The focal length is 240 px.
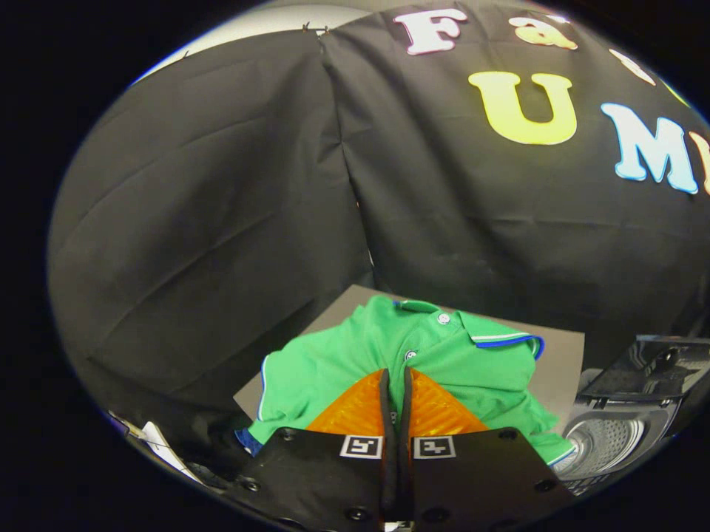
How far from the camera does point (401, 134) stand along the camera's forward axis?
2.180 feet

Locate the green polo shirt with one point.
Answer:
(396, 347)

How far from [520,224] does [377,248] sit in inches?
21.45

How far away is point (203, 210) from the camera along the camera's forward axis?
558 millimetres

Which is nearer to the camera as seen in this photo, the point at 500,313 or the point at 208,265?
the point at 208,265

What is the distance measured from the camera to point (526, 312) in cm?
72.4

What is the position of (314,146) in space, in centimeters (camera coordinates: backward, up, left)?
(-70.7, 44.9, 15.3)

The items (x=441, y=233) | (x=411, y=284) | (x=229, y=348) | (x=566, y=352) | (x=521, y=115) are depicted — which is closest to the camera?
(x=566, y=352)

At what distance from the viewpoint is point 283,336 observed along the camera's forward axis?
799mm

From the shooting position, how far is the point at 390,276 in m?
1.01

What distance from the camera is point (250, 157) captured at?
1.962 ft

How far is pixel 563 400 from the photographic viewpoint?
133 mm

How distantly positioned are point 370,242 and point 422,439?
36.16 inches

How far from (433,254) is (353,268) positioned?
0.31m

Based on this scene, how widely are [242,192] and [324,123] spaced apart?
0.38m

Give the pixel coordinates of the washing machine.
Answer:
(619, 428)

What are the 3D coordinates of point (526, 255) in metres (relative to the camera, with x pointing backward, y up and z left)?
(-0.638, 0.047, -0.548)

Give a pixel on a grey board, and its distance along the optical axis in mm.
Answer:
[566, 369], 160 mm

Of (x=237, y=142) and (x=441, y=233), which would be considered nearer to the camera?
(x=237, y=142)

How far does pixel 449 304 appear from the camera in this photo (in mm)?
922
